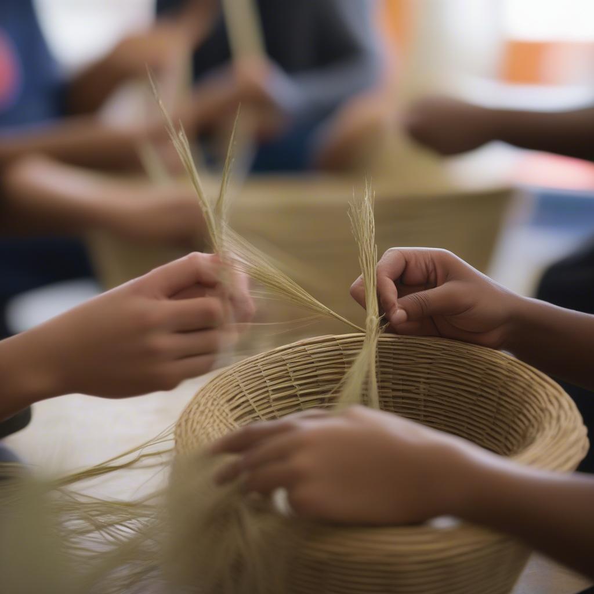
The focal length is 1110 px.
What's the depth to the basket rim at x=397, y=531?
24.9 in
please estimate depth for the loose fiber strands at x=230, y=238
32.7 in
